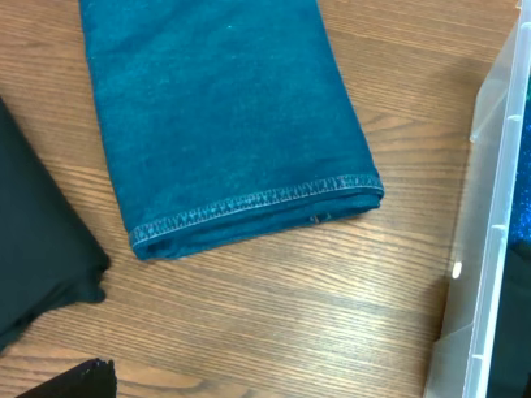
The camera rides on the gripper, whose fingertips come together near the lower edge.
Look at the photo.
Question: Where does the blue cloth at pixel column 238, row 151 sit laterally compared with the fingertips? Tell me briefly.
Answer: 6.3 cm left or so.

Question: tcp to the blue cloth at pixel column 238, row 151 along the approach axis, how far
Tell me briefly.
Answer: 26.9 cm ahead.

